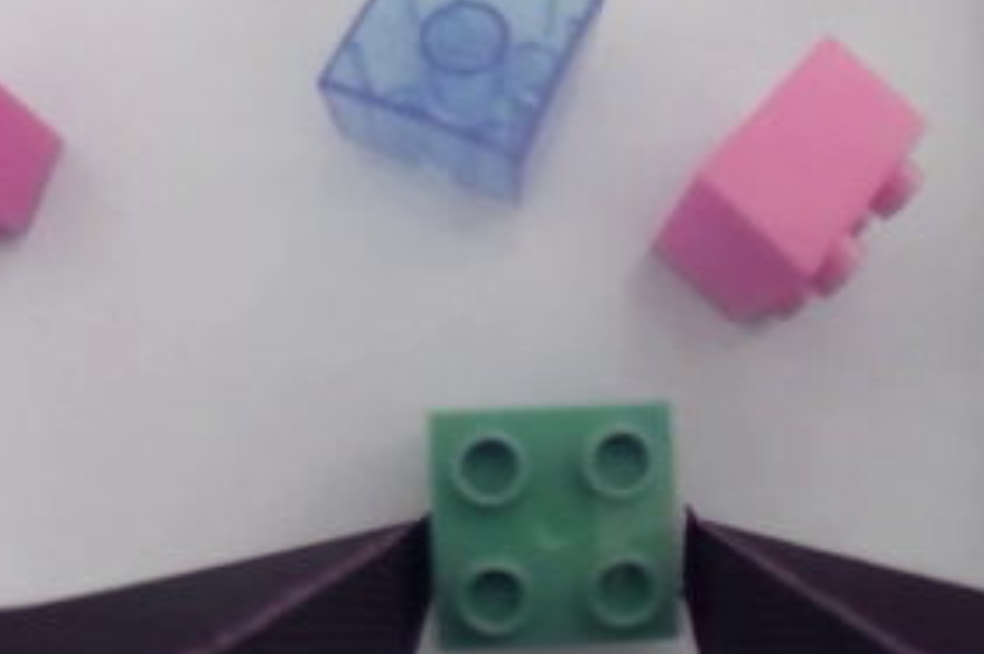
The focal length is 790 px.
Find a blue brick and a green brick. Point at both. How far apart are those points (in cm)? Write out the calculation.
Blue brick: at (460, 57), depth ≈ 10.6 cm
Green brick: at (558, 494), depth ≈ 10.1 cm
Offset in the image plane ≈ 6.1 cm
Depth offset = 10.6 - 10.1 = 0.5 cm
Total distance = √(offset in the image plane² + depth offset²) = √(6.1² + 0.5²) = 6.1 cm
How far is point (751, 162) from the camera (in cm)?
9.6
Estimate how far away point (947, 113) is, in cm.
13.5
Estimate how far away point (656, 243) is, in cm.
12.2
